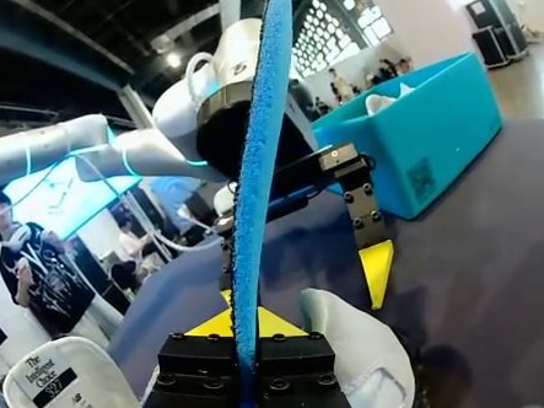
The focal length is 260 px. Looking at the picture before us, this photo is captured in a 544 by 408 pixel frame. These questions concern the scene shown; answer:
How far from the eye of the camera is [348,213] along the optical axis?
0.427 metres

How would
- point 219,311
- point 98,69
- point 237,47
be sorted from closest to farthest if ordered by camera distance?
point 237,47 → point 219,311 → point 98,69

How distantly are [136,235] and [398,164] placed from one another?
4.238m

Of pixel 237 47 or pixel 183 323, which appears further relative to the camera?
pixel 183 323

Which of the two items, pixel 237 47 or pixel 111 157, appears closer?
pixel 237 47

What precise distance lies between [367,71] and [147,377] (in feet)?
24.343

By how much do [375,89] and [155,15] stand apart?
6320 millimetres

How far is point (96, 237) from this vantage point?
2976 millimetres

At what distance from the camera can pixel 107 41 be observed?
4195 millimetres

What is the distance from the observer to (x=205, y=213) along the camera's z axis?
2.540m

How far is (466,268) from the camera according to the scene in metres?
0.184

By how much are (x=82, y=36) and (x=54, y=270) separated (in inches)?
213.54

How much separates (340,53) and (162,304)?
7.724 m

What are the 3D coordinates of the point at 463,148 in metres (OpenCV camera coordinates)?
(0.281, -0.083, 0.295)

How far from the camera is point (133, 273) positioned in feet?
10.584

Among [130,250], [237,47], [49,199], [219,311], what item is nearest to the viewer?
[237,47]

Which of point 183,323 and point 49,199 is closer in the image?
point 183,323

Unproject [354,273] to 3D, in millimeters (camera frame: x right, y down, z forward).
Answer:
(97, 80, 285)

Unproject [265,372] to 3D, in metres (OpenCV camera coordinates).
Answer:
(-0.001, 0.054, 0.070)

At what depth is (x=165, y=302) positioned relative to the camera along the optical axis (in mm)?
538

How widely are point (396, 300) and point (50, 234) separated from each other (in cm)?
188.0

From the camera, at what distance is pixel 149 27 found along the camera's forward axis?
15.389 ft

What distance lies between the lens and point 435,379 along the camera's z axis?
0.397 ft
